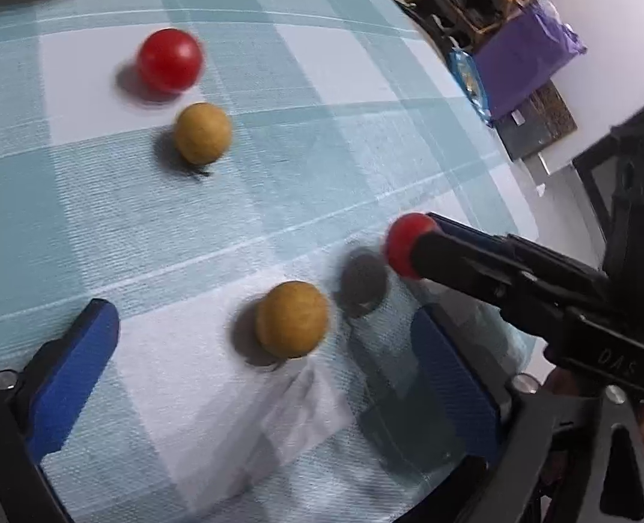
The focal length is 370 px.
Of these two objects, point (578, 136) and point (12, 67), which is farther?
point (578, 136)

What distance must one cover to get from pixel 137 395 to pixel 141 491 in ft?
0.12

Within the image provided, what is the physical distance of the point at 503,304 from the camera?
0.429 ft

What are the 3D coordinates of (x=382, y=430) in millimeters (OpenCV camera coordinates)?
(30, 79, 158)

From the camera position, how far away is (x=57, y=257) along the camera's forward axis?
0.10 m

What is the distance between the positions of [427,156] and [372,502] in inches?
8.40

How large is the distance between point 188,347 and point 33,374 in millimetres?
61

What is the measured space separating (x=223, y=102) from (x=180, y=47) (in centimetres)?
3.8

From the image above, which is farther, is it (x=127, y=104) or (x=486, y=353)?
(x=127, y=104)

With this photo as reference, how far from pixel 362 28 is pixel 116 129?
231mm

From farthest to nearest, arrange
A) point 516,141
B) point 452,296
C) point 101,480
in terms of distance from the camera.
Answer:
point 516,141, point 452,296, point 101,480

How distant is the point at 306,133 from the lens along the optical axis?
18.7cm

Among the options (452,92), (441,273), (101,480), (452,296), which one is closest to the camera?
(101,480)

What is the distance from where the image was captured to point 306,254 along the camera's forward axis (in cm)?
16.3

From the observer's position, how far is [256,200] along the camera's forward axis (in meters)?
0.16

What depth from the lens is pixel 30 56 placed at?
0.11 meters

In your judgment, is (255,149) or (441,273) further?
(255,149)

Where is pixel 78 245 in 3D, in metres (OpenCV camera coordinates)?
(-0.086, -0.003, 0.111)

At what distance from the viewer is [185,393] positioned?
119 mm

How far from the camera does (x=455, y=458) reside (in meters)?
0.18

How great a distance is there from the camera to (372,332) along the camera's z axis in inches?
6.69

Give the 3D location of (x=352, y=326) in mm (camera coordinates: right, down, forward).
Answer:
(14, 30, 165)

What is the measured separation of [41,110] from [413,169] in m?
0.21
